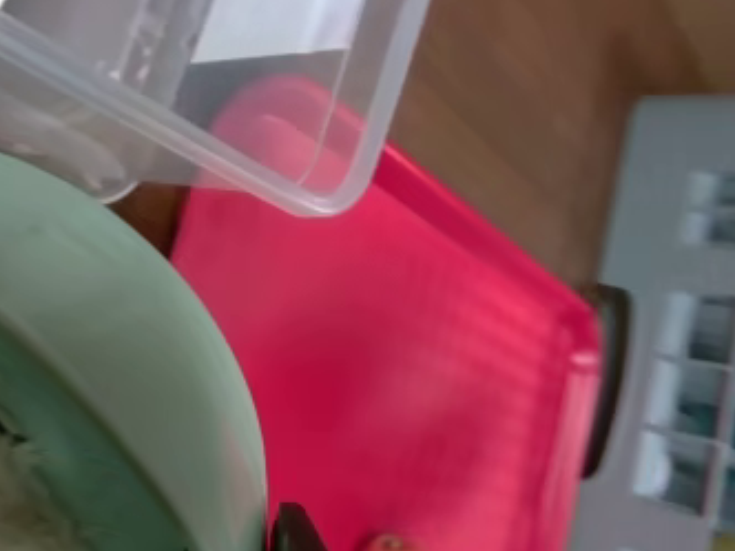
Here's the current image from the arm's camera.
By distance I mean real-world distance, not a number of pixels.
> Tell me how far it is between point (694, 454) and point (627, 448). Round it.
That's roughly 0.04 m.
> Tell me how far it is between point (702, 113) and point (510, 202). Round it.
That's roughly 0.21 m.
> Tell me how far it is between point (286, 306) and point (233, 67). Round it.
That's roughly 0.12 m.
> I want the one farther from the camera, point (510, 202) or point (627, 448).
Probably point (627, 448).
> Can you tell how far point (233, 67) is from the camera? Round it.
The camera is 0.21 m from point (233, 67).
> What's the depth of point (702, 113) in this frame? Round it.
Close to 0.58 m.
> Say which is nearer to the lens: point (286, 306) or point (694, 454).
Closer: point (286, 306)
